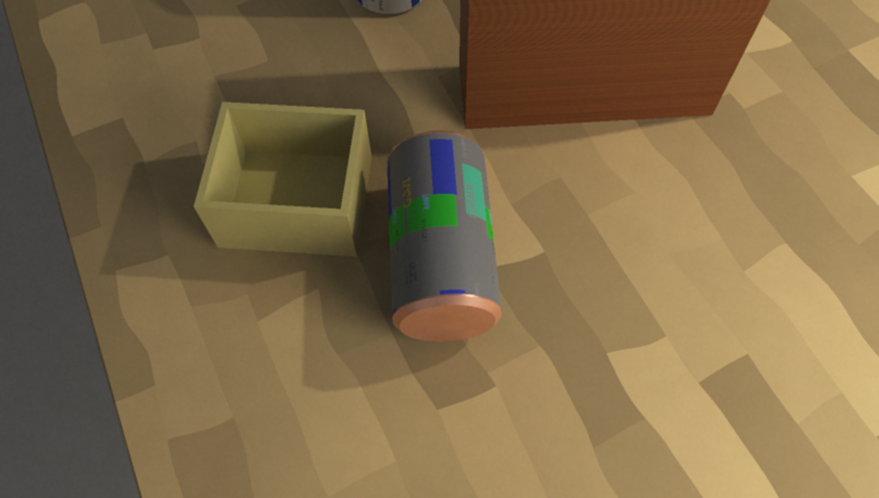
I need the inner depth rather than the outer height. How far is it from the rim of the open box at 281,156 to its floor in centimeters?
5
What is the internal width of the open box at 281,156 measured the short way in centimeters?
7
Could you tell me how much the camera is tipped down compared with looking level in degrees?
62
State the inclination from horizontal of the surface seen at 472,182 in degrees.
40
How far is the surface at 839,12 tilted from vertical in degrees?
90
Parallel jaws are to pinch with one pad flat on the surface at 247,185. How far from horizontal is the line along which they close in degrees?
90
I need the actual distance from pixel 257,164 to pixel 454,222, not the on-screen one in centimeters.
17
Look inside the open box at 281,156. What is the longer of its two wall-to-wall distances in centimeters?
9
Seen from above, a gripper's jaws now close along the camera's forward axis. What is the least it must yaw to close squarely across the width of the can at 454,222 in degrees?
86
